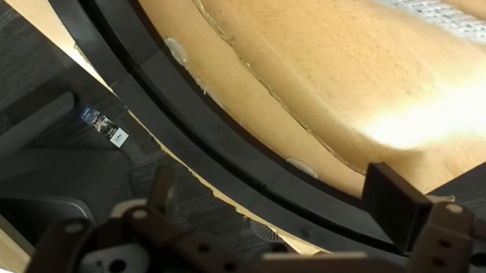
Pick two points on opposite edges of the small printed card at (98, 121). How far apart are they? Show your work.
Physical size ≈ 22.4 cm
Opposite edges: (82, 109), (124, 141)
Size in the image = √((124 - 82)² + (141 - 109)²) = 53 px
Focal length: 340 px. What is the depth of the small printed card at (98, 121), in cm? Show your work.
Depth = focal length · physical size / size in the image = 340 · 22.4 / 53 = 143.7 cm
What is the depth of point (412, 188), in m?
0.13
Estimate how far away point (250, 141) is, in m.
0.32
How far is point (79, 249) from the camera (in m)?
0.09
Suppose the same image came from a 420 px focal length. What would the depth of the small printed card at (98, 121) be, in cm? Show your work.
Depth = focal length · physical size / size in the image = 420 · 22.4 / 53 = 177.5 cm
